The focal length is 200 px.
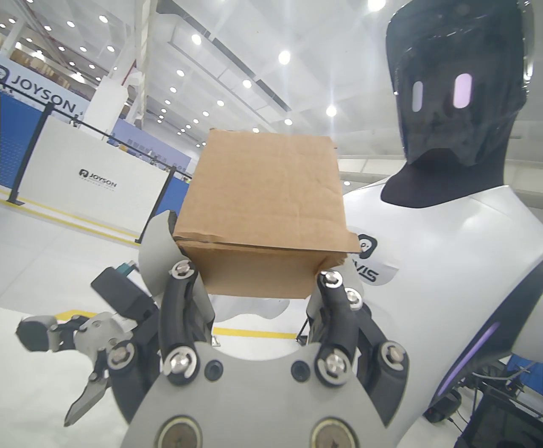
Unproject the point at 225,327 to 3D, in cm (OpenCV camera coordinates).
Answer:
(-32.1, 95.6, 191.6)

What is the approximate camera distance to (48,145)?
2048 mm

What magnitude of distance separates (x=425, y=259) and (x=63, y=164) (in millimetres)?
3186

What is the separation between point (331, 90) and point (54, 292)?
217.33 inches

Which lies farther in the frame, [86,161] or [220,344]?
[86,161]

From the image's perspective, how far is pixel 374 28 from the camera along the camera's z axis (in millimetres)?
2937

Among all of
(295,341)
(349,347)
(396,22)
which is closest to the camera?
(349,347)

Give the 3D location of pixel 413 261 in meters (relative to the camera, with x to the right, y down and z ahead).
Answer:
(0.168, 0.038, 0.215)

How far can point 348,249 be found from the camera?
0.090m

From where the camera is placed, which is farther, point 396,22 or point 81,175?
point 81,175

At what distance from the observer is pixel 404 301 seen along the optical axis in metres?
0.212

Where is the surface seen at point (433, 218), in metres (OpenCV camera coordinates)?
(0.205, -0.011, 0.230)

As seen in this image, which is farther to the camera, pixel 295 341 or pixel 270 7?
pixel 270 7

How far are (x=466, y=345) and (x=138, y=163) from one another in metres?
3.000

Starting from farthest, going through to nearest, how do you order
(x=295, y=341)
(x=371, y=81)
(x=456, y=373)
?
(x=371, y=81)
(x=295, y=341)
(x=456, y=373)

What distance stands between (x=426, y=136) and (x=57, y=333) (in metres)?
0.568

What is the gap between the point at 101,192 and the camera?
242.6cm

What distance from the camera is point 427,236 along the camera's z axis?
0.726 ft

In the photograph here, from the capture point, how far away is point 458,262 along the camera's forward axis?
0.641 ft

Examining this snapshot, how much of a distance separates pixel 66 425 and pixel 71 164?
2959 mm

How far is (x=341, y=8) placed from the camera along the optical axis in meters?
2.908

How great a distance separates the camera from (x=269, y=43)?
13.141 feet

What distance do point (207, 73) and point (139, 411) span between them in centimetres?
660.1
